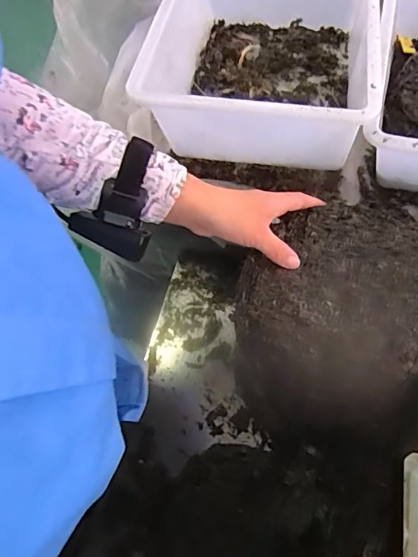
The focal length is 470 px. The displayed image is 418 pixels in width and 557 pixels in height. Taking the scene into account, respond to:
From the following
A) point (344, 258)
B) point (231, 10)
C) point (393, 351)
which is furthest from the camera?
point (231, 10)

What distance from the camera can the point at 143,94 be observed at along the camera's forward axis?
0.531m

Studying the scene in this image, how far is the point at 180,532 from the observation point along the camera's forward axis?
1.931ft

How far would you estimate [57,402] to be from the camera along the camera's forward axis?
314mm

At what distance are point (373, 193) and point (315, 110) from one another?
144 mm

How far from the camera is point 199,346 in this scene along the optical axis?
0.704 m

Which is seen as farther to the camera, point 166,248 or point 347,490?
point 166,248

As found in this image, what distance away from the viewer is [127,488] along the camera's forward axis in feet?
2.097

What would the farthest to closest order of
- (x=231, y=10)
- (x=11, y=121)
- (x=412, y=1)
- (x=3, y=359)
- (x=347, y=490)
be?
(x=231, y=10), (x=412, y=1), (x=347, y=490), (x=11, y=121), (x=3, y=359)

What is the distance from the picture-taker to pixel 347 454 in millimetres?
572

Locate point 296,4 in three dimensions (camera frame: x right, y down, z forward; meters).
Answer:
(0.143, -0.435, 0.719)

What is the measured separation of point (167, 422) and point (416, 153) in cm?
47.5

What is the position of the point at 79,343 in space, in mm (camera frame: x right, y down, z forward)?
(-82, 43, 340)

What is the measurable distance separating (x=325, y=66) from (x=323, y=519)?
2.032 ft

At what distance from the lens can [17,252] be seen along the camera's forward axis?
0.299 m

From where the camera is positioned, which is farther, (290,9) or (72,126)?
(290,9)

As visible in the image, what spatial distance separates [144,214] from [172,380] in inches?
12.63

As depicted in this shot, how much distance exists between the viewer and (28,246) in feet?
1.011

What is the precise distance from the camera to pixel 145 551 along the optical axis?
0.602m

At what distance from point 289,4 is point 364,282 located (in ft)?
1.684

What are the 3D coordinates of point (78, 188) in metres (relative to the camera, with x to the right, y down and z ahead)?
(-0.103, -0.076, 0.417)

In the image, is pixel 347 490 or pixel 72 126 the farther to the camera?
pixel 347 490

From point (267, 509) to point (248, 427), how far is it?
0.347ft
